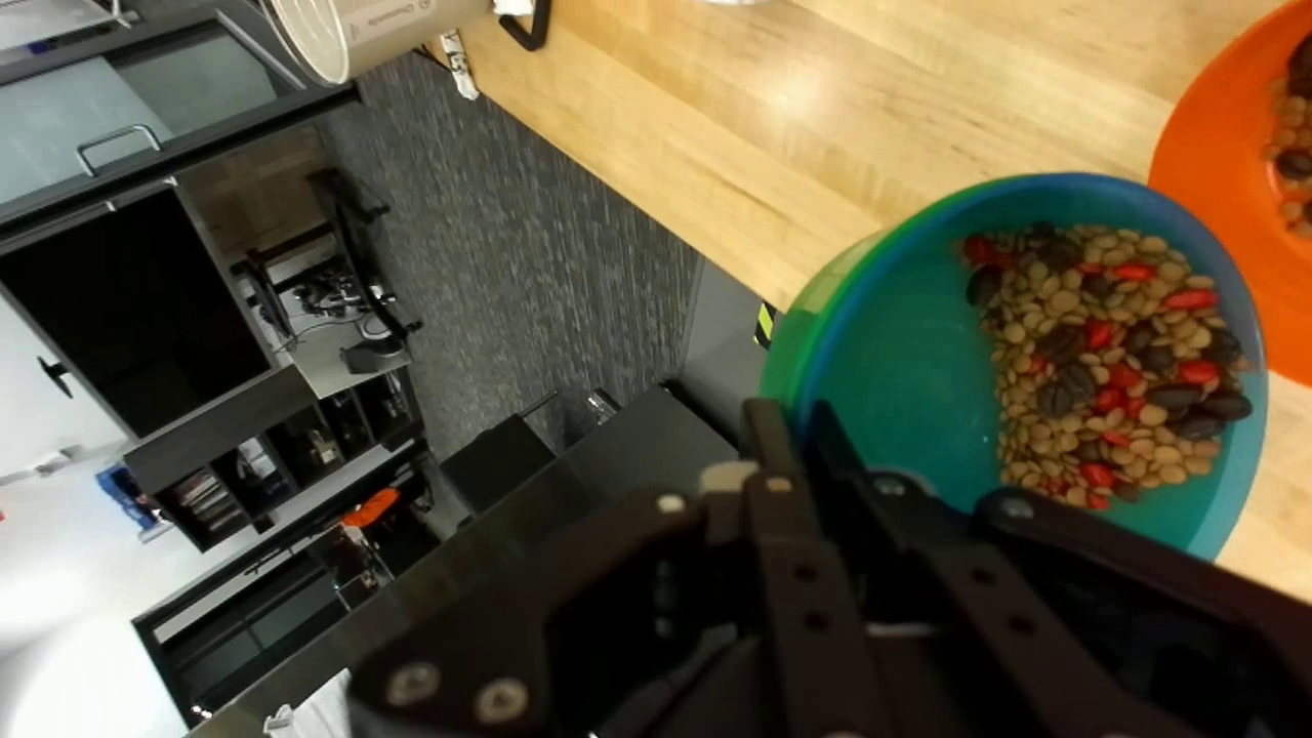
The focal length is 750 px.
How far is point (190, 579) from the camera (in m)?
4.583
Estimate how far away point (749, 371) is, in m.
2.056
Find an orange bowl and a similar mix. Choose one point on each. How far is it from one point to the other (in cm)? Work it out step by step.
Orange bowl: at (1214, 175), depth ~ 23.1 cm
Similar mix: at (1118, 357), depth ~ 18.5 cm
Difference in the image plane ~ 8.1 cm
Depth difference = 23.1 - 18.5 = 4.6 cm
Straight-line distance = sqrt(difference in the image plane**2 + depth difference**2) = sqrt(8.1**2 + 4.6**2) = 9.3 cm
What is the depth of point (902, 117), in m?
0.326
